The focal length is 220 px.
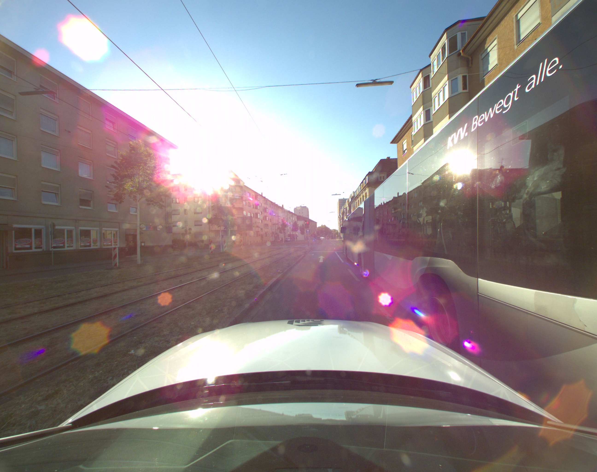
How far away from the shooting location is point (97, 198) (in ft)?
67.9

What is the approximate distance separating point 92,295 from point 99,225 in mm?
19643

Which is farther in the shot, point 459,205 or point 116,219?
point 116,219

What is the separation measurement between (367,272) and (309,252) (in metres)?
15.7

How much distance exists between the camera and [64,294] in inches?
258

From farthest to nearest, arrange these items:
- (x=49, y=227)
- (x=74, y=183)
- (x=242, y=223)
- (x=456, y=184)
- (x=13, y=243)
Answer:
(x=242, y=223) → (x=74, y=183) → (x=49, y=227) → (x=13, y=243) → (x=456, y=184)

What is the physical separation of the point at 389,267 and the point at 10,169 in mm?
24250

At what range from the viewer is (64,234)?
1815 cm

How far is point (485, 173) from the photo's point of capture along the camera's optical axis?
2.01 metres

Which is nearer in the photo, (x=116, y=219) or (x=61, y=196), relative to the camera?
(x=61, y=196)

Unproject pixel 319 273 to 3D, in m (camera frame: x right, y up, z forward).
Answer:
(0.70, -1.61, 9.45)

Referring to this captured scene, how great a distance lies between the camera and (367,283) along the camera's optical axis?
727cm

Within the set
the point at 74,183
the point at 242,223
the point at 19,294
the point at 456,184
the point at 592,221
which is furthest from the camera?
the point at 242,223

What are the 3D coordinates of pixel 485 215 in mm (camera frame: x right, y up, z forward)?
(1545, 161, 1888)

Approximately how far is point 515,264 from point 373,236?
4549 millimetres

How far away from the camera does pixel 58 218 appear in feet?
57.7

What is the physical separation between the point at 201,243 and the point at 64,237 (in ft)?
104

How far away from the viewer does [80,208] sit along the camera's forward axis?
62.9 feet

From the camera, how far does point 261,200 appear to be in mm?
74146

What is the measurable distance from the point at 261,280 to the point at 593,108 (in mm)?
7029

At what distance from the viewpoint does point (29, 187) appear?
52.1 ft

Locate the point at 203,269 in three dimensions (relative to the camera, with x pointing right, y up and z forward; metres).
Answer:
(-5.08, -1.76, 11.41)

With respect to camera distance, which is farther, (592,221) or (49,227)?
(49,227)
